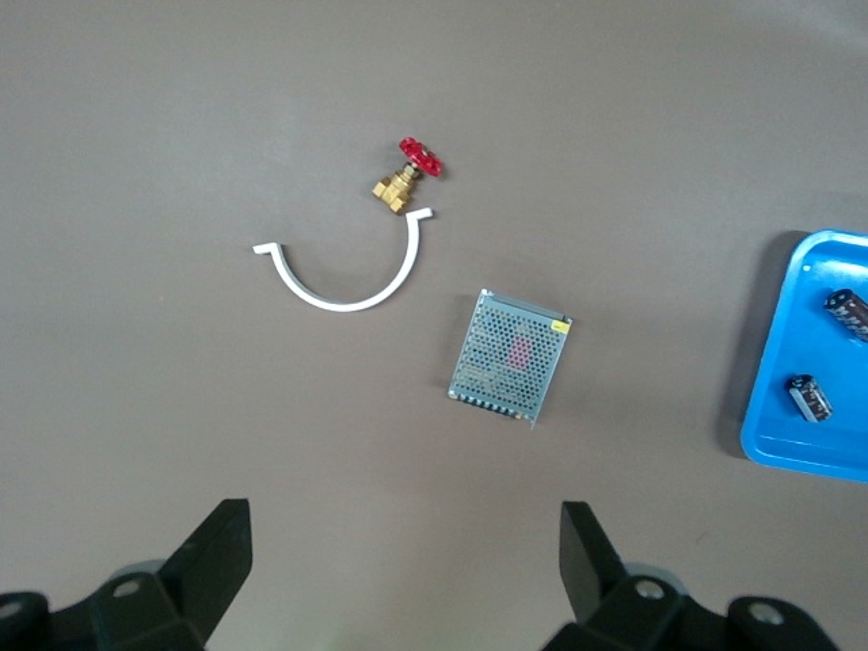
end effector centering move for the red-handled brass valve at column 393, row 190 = Left 37 millimetres, up 176 millimetres.
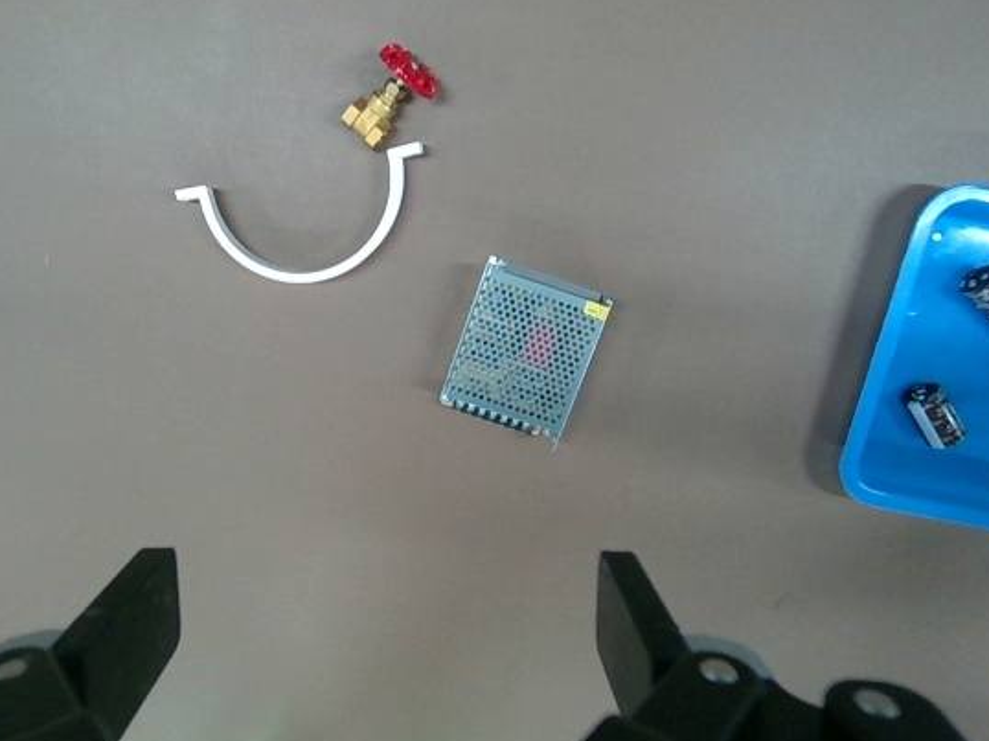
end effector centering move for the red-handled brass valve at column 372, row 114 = Left 36 millimetres, up 185 millimetres.
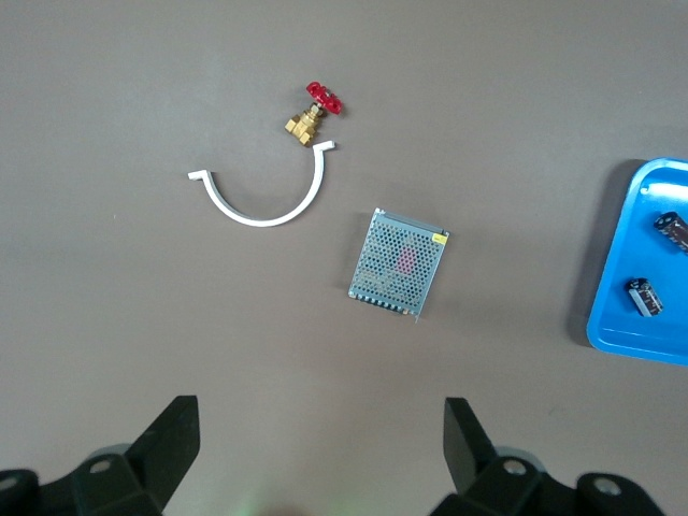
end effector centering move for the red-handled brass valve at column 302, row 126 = Left 48 millimetres, up 203 millimetres.
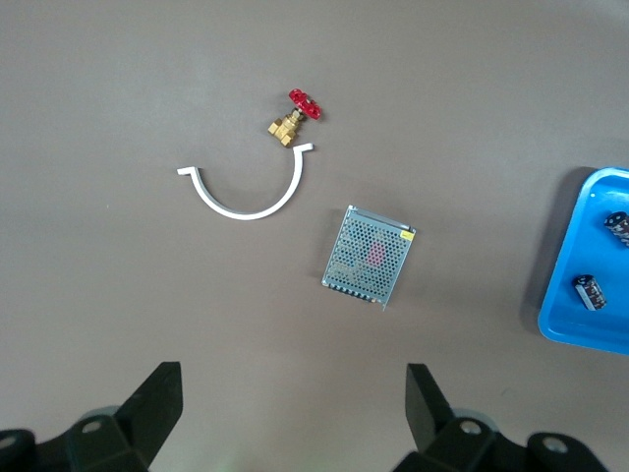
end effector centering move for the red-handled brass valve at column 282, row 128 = Left 39 millimetres, up 185 millimetres.
